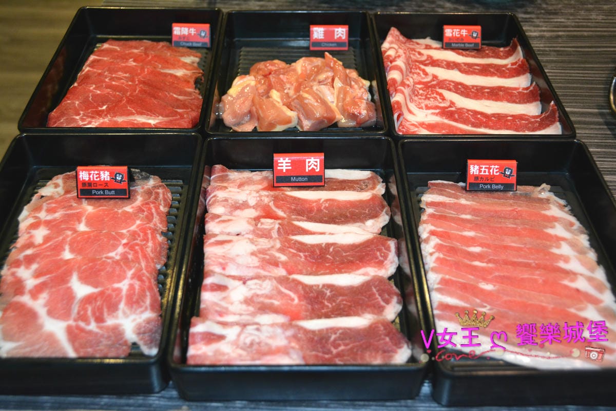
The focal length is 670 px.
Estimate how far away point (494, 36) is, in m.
0.784
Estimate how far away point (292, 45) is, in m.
0.784
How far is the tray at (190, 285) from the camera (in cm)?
69.7
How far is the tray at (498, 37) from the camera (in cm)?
80.9
